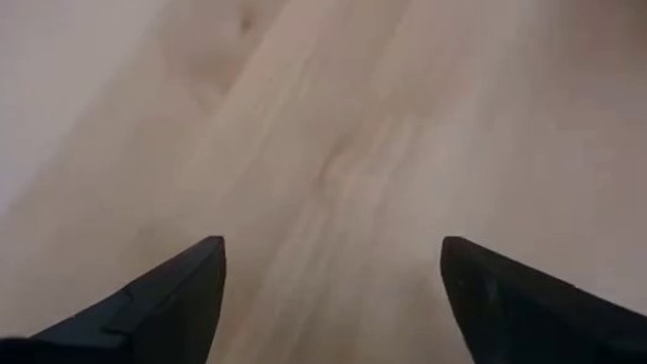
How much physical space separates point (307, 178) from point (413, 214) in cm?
3.7

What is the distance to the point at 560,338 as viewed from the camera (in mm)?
68

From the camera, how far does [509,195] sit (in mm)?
138

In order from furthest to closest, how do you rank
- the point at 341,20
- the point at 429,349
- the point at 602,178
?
the point at 341,20 > the point at 602,178 > the point at 429,349

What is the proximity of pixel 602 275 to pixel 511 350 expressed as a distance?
7.0cm

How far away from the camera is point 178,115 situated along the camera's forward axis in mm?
146

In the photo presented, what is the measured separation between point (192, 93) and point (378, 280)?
0.10 meters

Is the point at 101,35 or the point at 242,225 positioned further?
the point at 101,35

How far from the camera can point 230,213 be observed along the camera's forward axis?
5.22 inches

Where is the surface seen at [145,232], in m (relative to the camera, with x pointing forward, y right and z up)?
(0.129, -0.059, -0.016)

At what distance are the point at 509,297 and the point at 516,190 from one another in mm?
68

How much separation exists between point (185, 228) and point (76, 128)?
0.193 feet

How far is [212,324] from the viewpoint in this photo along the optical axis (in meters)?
0.09

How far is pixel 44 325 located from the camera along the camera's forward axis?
4.62 inches

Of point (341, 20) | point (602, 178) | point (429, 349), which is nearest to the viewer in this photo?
point (429, 349)

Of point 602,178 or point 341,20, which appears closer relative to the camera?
point 602,178

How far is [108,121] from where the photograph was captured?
0.14m

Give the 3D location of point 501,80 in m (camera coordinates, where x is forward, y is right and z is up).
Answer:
(0.155, 0.066, 0.038)

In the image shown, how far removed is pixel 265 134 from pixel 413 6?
0.271ft

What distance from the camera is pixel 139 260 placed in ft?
0.41

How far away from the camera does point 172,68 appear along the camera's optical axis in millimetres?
154

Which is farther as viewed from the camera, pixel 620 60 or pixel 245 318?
pixel 620 60

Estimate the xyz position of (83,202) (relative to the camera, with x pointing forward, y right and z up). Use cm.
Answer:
(13.3, -8.2, -0.7)
